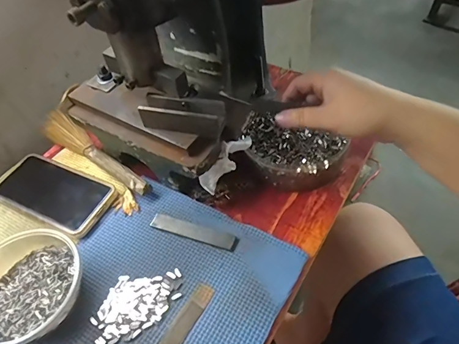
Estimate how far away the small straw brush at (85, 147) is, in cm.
49.2
